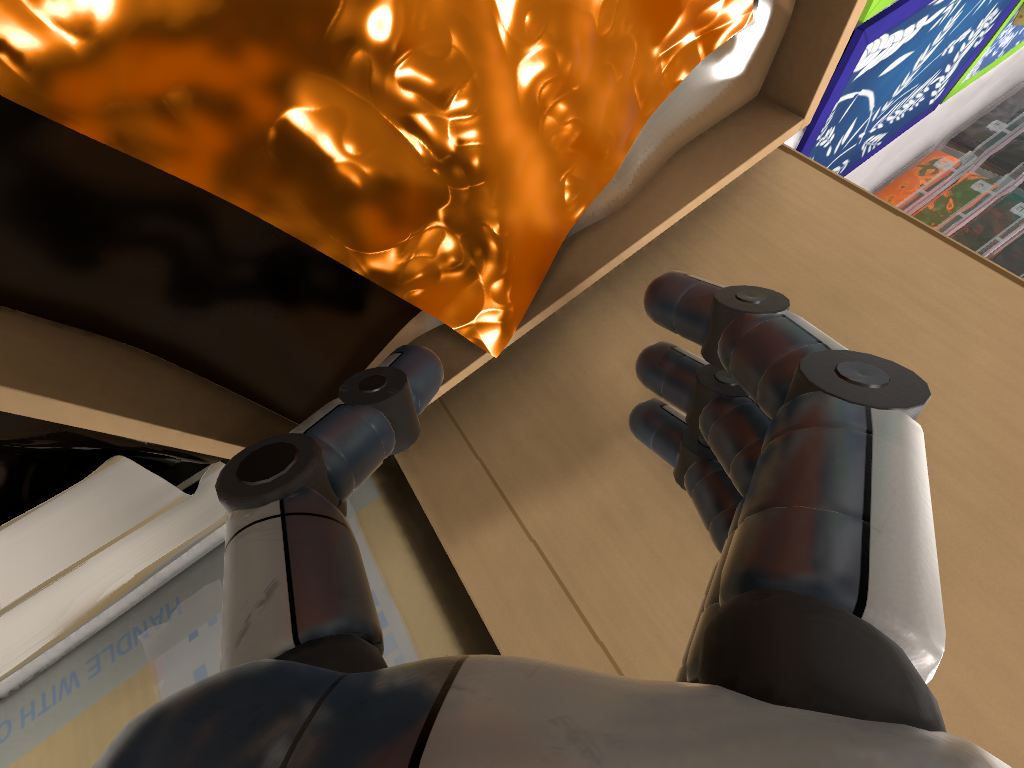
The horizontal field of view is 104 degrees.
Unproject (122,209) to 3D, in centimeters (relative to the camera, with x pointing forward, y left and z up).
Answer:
(8.5, 8.2, 3.7)

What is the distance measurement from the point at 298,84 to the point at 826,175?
0.234 m

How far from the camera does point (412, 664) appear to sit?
4.0 centimetres

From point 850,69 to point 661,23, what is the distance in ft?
0.617

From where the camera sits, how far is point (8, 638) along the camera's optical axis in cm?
17.9

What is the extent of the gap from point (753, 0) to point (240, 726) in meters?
0.211

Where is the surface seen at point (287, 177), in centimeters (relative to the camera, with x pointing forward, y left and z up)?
(10.1, 5.6, 5.2)

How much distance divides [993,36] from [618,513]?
1.571ft

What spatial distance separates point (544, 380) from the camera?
19.0cm

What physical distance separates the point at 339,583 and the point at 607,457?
0.124 meters

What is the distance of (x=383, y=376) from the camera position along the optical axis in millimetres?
117

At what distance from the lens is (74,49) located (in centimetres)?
6.6

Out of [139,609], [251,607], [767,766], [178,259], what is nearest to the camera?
[767,766]

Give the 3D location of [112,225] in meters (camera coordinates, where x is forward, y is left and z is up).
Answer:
(0.086, 0.085, 0.034)

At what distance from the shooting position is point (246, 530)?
0.075m

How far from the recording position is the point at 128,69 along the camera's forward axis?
0.235 ft

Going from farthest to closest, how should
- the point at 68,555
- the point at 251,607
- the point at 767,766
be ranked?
the point at 68,555 → the point at 251,607 → the point at 767,766

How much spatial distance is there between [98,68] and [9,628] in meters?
0.245

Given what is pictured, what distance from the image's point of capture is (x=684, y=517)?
0.157 metres

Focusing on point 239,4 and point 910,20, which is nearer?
point 239,4

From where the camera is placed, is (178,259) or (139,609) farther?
(139,609)

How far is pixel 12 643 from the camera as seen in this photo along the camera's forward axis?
181 millimetres

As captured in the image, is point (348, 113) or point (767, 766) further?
point (348, 113)
